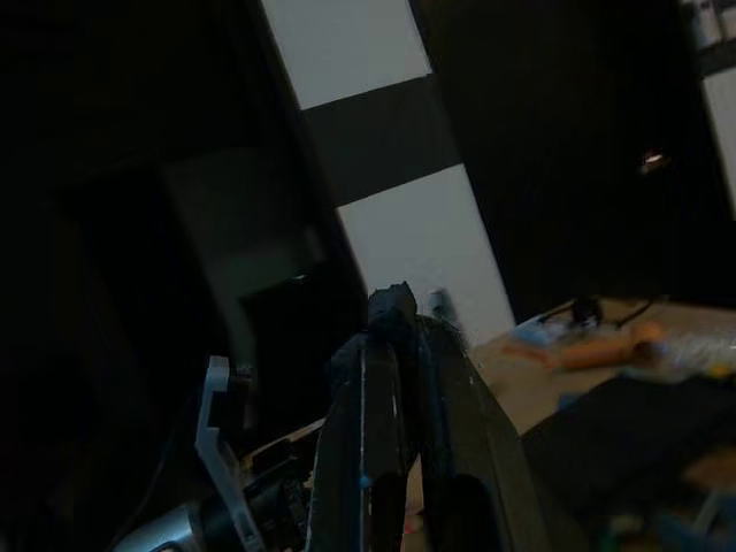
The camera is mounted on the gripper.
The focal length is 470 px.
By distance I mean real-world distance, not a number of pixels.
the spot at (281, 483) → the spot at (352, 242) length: 740 mm
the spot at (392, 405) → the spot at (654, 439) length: 349 mm
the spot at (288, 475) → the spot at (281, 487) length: 9 mm
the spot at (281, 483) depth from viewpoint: 275 mm
